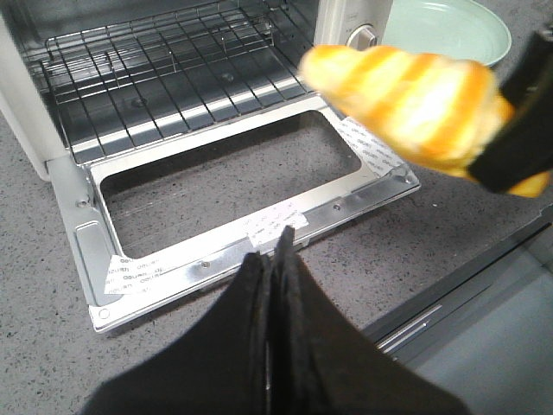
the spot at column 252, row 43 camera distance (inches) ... 19.2
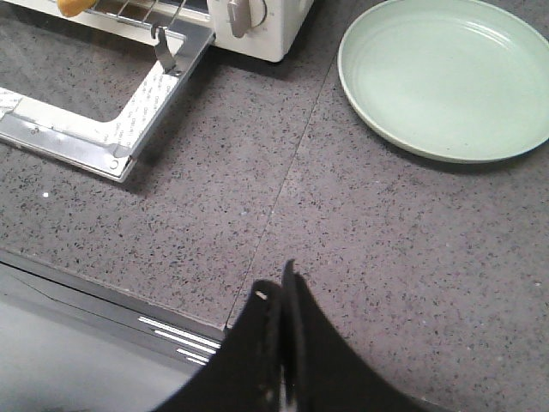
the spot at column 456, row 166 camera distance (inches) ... 13.9
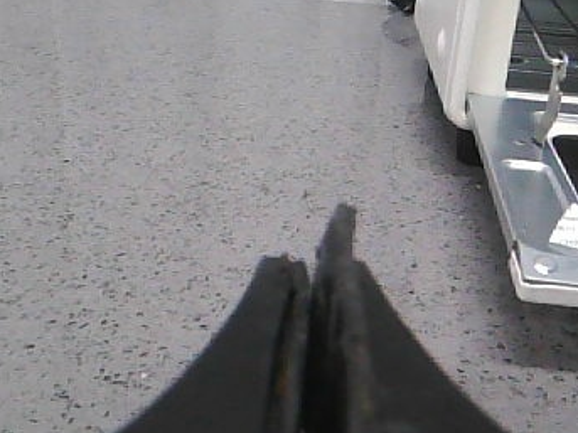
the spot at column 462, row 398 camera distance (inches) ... 3.3
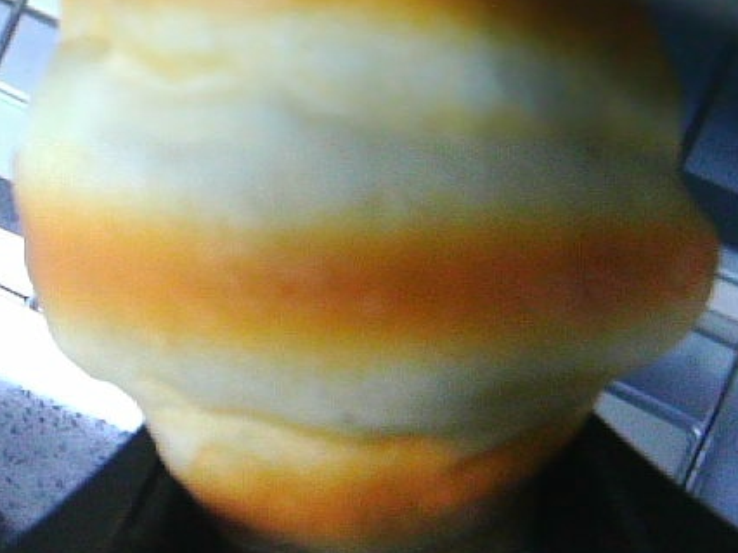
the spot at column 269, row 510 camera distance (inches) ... 3.2
